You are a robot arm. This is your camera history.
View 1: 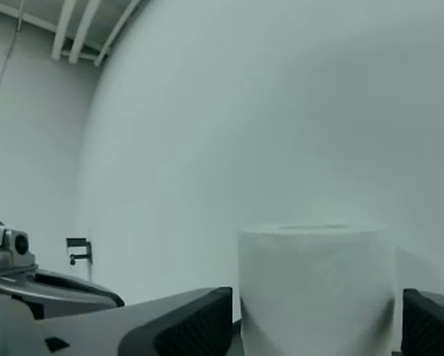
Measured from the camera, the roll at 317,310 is 7 centimetres away.
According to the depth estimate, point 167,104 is 44 centimetres from the camera.
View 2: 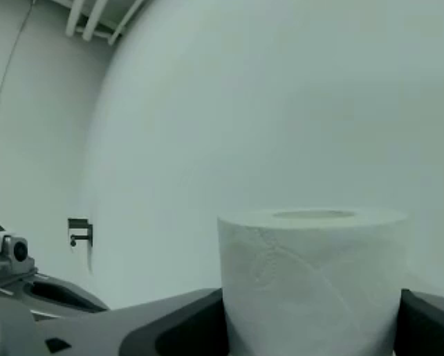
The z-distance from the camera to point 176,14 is 65 centimetres.
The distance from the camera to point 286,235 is 5 centimetres.
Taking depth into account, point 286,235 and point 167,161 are 37 centimetres apart.
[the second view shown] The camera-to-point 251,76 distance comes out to 27 centimetres.
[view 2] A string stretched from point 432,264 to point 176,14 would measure 89 centimetres.
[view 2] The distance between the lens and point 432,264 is 9 centimetres.
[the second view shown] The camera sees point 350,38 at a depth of 17 centimetres.
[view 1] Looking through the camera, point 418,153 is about 10 centimetres away.
